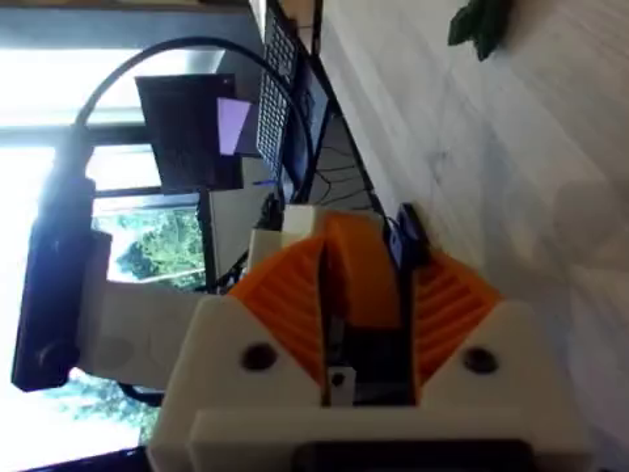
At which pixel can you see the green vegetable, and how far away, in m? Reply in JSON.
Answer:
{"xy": [481, 24], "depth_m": 0.304}

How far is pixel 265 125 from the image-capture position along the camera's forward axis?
3.812ft

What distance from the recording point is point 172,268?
312.4 centimetres

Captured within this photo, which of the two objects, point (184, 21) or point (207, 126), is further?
point (184, 21)

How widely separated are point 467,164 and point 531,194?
8.5cm

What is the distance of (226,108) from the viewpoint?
166.0 cm

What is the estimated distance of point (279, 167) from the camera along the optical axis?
116.3 cm

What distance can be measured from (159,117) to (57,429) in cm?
186.5

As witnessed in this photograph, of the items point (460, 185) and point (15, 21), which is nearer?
point (460, 185)

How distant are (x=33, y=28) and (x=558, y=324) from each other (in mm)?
2875

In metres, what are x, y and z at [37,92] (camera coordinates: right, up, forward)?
(-1.482, 0.774, 2.711)

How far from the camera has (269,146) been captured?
117.6 cm

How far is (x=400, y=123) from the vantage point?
1.658 ft

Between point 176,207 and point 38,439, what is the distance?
143.9cm

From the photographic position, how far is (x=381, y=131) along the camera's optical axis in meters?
0.564

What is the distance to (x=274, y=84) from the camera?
103.1 centimetres

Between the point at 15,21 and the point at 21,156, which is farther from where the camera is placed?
the point at 21,156

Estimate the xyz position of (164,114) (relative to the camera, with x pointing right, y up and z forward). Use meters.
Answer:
(-0.525, 0.429, 1.740)
